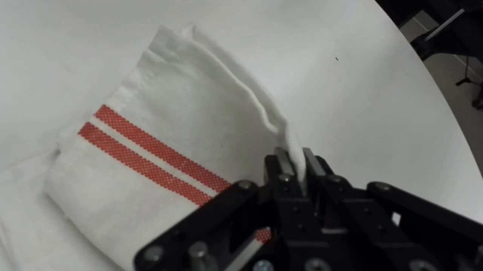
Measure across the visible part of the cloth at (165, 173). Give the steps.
True size ≈ 14.6 cm
Edges: (98, 247), (253, 79)
Size in the image = √((253 - 98)² + (247 - 79)²) = 229 px
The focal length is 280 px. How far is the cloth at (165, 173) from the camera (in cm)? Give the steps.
Distance = focal length · true size / size in the image = 280 · 14.6 / 229 = 17.9 cm
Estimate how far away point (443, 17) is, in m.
0.395
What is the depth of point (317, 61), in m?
0.331
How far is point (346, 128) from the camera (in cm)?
30.1
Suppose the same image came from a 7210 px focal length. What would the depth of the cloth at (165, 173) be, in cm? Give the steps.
Distance = focal length · true size / size in the image = 7210 · 14.6 / 229 = 459.7 cm
